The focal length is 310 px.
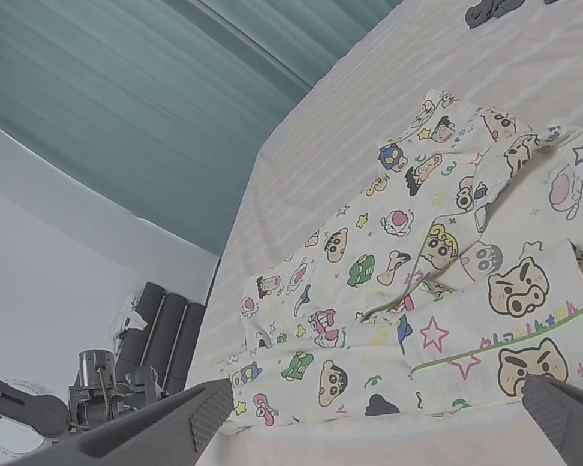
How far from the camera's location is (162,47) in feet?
4.979

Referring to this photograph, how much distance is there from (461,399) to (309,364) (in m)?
0.190

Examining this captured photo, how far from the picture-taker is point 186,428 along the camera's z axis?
2.85 inches

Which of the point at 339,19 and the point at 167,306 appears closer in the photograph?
the point at 339,19

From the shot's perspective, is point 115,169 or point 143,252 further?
point 143,252

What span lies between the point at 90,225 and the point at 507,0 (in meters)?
2.656

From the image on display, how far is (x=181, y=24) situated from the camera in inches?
55.99

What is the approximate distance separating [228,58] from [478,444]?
180.1 centimetres

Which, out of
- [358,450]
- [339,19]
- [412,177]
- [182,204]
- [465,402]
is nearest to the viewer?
[465,402]

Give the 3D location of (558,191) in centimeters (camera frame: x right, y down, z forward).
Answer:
(22.4, -3.6, 19.9)

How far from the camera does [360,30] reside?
1327 millimetres

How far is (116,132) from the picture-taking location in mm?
1932

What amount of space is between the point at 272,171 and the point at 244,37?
87.0 cm

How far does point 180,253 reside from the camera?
8.394ft

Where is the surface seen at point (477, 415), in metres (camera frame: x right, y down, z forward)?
(0.129, 0.138, 0.181)

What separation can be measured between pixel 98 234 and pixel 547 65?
2.646 m

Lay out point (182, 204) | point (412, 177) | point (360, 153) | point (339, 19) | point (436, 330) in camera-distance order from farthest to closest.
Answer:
point (182, 204) > point (339, 19) > point (360, 153) > point (412, 177) > point (436, 330)

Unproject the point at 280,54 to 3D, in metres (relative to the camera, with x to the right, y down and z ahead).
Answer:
(-0.091, -0.912, 1.485)

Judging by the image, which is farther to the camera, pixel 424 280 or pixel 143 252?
pixel 143 252

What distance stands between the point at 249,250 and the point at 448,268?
2.089ft

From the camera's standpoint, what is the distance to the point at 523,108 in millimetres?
268

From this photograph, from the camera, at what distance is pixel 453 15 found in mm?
544

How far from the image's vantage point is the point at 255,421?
1.283ft
